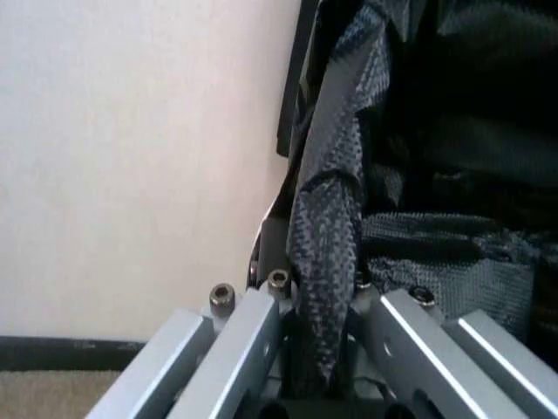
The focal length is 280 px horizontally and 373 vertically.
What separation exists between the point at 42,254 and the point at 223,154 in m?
0.270

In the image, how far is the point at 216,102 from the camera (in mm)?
330

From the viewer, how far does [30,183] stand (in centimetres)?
33.8

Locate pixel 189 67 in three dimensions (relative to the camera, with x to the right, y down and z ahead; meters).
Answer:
(-0.098, -0.119, 0.311)

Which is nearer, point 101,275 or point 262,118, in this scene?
point 262,118

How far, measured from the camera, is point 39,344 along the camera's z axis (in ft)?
1.425

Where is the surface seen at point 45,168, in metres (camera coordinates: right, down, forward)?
(-0.279, -0.038, 0.334)

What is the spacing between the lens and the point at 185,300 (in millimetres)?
447

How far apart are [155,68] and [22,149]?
174 mm

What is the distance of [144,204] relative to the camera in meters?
0.370

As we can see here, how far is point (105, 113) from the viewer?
1.043 ft

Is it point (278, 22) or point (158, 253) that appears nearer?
point (278, 22)

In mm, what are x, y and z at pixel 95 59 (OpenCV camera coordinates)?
(-194, -120, 295)

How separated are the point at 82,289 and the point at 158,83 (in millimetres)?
265

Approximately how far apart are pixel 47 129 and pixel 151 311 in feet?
0.774

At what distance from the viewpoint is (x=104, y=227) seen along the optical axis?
37.5 cm

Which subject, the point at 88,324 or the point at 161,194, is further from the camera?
the point at 88,324

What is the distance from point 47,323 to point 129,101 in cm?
30.8

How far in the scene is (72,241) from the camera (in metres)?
0.378

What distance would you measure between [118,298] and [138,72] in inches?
10.29

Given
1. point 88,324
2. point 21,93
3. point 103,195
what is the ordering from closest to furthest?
point 21,93, point 103,195, point 88,324

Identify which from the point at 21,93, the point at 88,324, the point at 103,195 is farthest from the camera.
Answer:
the point at 88,324

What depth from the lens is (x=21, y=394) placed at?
422 millimetres
